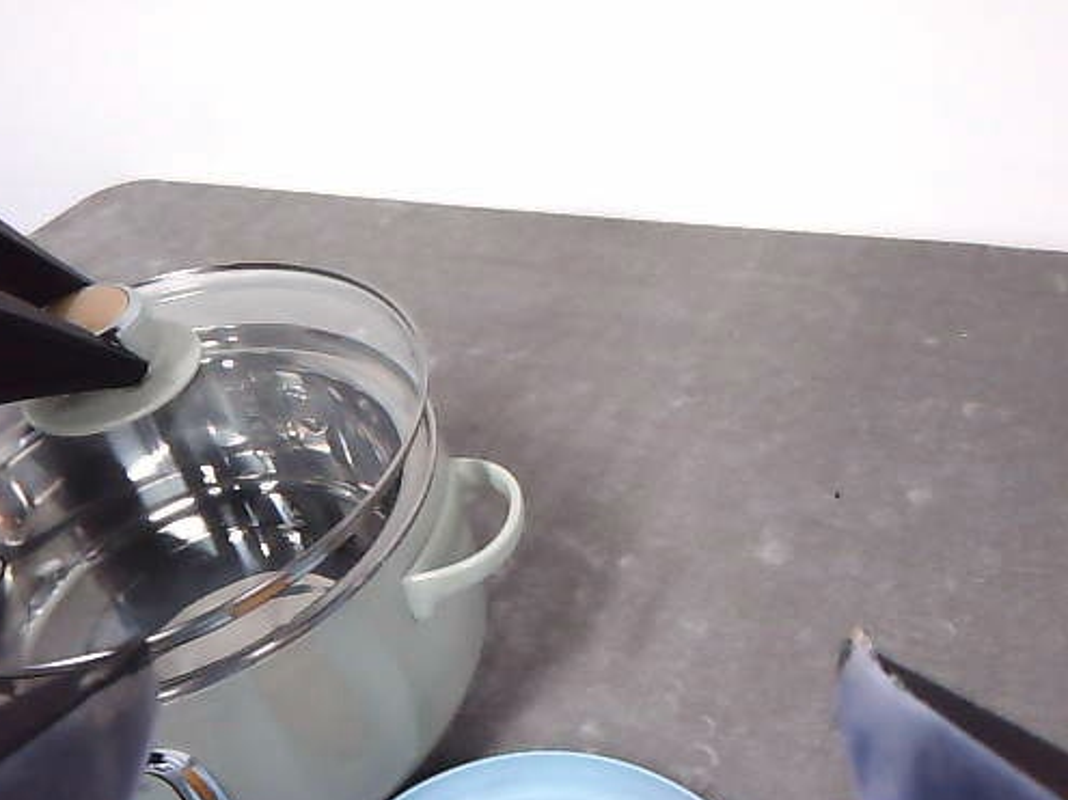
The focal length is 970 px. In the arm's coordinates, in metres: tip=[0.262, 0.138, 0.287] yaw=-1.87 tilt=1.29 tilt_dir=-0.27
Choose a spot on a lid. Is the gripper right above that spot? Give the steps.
Lid: pixel (11, 550)
Where the gripper would land: below the picture
Offset right in the picture ~ -0.249 m
Offset up in the picture ~ 0.256 m
Picture right, in the arm's axes = (cos(yaw), sin(yaw)) = (cos(-1.87), sin(-1.87)) = (-0.295, -0.956)
Picture up, in the arm's axes = (-sin(yaw), cos(yaw)) = (0.956, -0.295)
Move = offset right * picture right + offset up * picture up = -0.249 * (-0.295, -0.956) + 0.256 * (0.956, -0.295) = (0.318, 0.163) m
New position = tip + move = (0.262, 0.138) + (0.318, 0.163) = (0.580, 0.301) m
Length of the move = sqrt(0.318**2 + 0.163**2) = 0.357 m
Lined up (within 0.02 m)? 0.357 >= 0.02, so no
